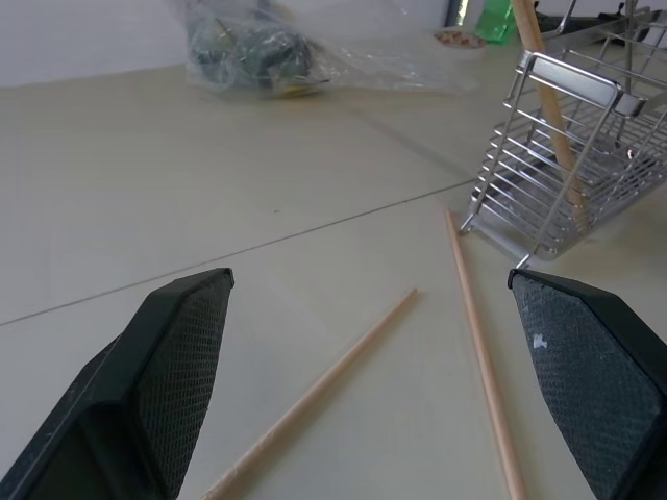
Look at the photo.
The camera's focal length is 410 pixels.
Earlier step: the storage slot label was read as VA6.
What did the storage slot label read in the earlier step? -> The storage slot label read VA6.
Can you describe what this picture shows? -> Two dark gripper fingers reach over a pale surface where thin wooden sticks lie near a metal wire basket, with a clear plastic bag in the background.
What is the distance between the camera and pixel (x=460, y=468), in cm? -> 20.9 centimetres
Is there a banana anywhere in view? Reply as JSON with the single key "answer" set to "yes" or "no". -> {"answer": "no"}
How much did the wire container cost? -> Can't tell from the photo.
